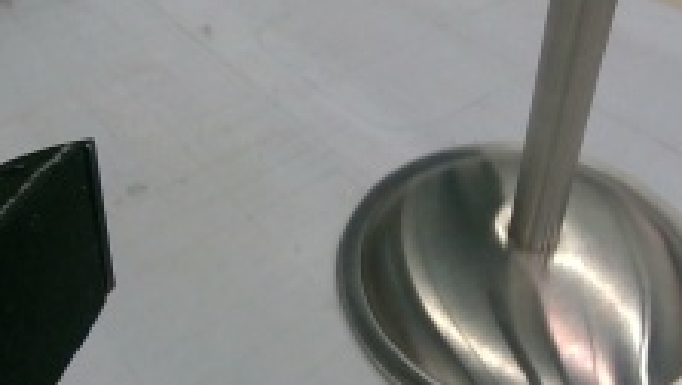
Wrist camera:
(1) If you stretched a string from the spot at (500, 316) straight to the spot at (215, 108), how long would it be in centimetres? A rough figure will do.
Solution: 19 cm
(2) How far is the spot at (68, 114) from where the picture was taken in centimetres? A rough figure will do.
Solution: 35 cm
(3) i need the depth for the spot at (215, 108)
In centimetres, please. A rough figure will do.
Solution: 35 cm
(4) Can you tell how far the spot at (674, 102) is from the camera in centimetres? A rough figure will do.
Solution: 34 cm
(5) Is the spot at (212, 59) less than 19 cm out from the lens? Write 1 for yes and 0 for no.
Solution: 0
